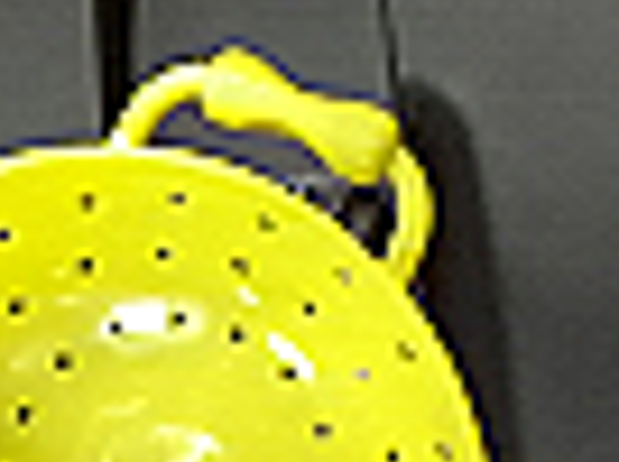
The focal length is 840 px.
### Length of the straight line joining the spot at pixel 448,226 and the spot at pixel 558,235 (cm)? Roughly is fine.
Roughly 5 centimetres

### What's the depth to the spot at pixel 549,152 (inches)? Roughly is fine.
Roughly 15 inches

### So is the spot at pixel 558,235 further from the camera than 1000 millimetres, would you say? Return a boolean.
False

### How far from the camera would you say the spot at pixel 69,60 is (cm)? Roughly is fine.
Roughly 53 centimetres

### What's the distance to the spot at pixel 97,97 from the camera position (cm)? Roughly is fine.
Roughly 51 centimetres

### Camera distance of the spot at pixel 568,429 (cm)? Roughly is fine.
Roughly 37 centimetres

